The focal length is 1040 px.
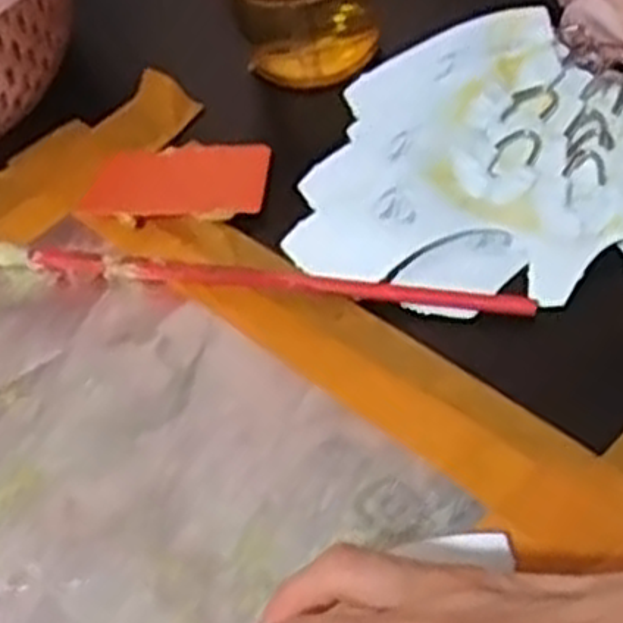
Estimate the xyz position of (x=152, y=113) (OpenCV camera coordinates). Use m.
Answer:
(-0.073, -0.091, 0.525)

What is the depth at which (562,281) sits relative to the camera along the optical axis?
41.0cm

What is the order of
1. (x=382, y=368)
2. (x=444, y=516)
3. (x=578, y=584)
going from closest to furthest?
1. (x=578, y=584)
2. (x=444, y=516)
3. (x=382, y=368)

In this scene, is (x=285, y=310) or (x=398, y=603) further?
(x=285, y=310)

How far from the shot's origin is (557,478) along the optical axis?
1.164 ft

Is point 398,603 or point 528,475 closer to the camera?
point 398,603

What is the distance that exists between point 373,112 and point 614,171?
111mm

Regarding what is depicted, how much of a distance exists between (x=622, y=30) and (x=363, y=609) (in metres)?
0.309

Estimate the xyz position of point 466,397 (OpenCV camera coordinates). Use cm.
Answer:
(5.8, 3.2, 38.9)

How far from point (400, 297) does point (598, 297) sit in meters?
0.079

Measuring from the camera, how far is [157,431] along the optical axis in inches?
15.74

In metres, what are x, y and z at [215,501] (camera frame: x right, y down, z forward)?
(-0.034, 0.068, 0.375)

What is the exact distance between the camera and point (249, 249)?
461 millimetres

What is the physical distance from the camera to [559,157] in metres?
0.437

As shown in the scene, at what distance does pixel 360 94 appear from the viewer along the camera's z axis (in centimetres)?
48.3

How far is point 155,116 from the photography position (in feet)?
1.719

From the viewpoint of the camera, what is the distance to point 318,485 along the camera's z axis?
0.371 m

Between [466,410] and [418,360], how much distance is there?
0.033 meters

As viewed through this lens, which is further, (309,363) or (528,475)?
(309,363)

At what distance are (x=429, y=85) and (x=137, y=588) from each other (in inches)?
9.72

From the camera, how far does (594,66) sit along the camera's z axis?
469 millimetres

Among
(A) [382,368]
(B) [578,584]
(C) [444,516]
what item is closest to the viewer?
(B) [578,584]

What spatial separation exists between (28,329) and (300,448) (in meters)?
0.132
